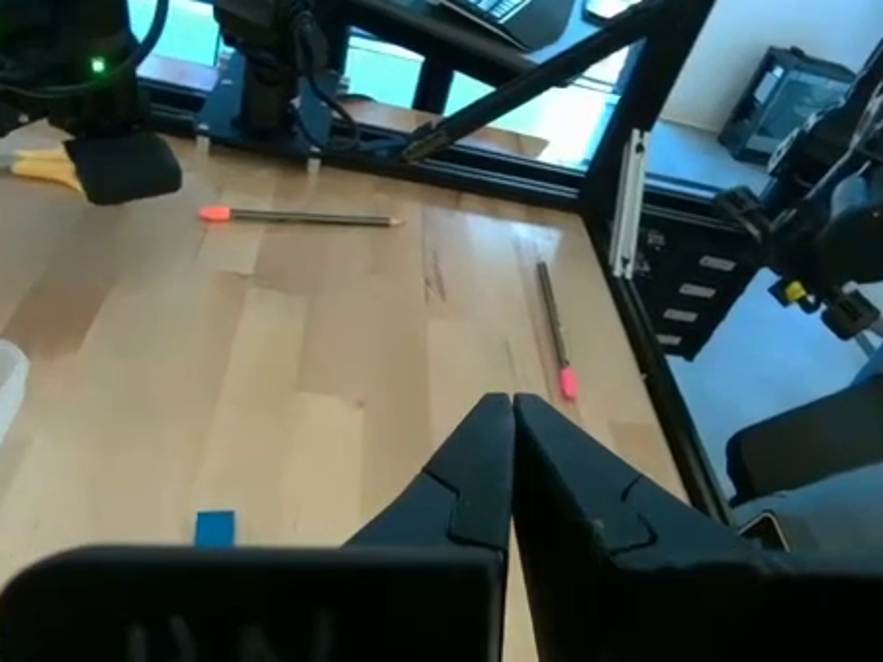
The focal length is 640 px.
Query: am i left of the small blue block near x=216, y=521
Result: nope
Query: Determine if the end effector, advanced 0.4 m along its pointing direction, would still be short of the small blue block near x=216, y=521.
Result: nope
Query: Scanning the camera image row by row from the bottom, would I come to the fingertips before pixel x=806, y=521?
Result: nope
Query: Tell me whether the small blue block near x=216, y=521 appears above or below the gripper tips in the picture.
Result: below
